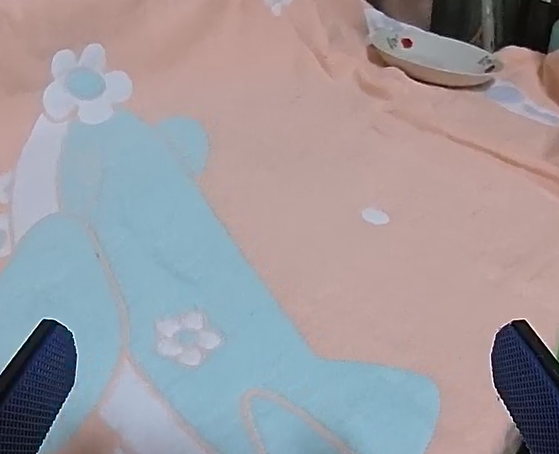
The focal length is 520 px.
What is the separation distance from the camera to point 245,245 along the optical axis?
34.5 centimetres

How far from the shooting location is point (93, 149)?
1.467 ft

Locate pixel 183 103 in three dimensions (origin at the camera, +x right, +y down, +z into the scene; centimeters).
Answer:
(-10.0, -12.7, 52.2)

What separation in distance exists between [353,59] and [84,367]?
0.475 m

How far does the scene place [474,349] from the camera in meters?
0.274

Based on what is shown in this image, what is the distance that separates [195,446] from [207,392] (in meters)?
0.033

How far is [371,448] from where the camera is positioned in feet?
0.740

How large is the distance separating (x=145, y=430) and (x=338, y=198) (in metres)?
0.232

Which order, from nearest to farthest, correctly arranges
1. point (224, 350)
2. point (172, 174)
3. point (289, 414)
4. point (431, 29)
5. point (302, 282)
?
point (289, 414) → point (224, 350) → point (302, 282) → point (172, 174) → point (431, 29)

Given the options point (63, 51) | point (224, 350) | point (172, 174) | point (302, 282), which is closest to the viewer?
point (224, 350)

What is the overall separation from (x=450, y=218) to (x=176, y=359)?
0.740 ft

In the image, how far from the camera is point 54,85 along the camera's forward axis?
0.484m

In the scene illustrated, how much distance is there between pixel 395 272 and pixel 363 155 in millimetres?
156

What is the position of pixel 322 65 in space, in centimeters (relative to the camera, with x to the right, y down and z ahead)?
(5.0, -18.7, 58.2)

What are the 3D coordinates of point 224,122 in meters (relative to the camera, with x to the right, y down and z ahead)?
(-0.054, -0.102, 0.497)

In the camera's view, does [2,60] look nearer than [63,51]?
Yes

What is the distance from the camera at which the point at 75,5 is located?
0.474 m

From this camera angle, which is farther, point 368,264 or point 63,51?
point 63,51

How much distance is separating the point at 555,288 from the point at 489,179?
136 mm

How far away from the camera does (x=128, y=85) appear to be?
20.96 inches

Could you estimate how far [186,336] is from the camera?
0.279 meters

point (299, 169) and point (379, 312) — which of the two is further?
point (299, 169)

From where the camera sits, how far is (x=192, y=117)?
19.78 inches
